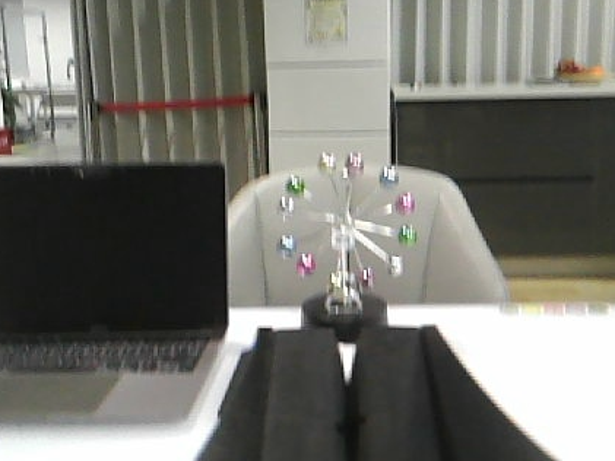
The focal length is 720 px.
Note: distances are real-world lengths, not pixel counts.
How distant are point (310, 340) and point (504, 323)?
31.99 inches

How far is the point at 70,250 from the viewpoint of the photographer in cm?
87.2

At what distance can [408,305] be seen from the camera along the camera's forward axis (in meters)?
1.075

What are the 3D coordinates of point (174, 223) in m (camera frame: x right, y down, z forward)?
(-0.157, -0.008, 0.861)

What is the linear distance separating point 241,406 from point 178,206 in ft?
2.556

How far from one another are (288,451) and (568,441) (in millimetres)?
594

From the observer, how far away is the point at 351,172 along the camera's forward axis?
32.05 inches

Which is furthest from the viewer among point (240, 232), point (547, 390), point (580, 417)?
point (240, 232)

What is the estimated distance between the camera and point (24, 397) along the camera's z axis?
719 millimetres

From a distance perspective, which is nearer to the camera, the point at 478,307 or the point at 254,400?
the point at 254,400

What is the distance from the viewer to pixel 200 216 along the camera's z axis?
0.858 m

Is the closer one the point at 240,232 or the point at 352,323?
the point at 352,323

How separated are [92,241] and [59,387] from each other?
7.72 inches

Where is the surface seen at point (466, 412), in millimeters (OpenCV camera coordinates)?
(20, 22, 90)

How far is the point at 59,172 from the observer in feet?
2.846

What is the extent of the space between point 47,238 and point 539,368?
58.0 cm

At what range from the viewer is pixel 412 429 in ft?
0.306

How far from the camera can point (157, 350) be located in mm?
813

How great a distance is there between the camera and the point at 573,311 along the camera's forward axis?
912mm

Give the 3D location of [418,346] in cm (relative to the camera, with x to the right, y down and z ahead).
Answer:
(1.7, 1.8, 11.2)

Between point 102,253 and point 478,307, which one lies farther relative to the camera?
point 478,307

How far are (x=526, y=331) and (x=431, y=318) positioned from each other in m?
0.117

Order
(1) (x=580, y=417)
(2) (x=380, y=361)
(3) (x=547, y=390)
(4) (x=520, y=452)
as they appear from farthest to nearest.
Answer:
(3) (x=547, y=390) → (1) (x=580, y=417) → (2) (x=380, y=361) → (4) (x=520, y=452)
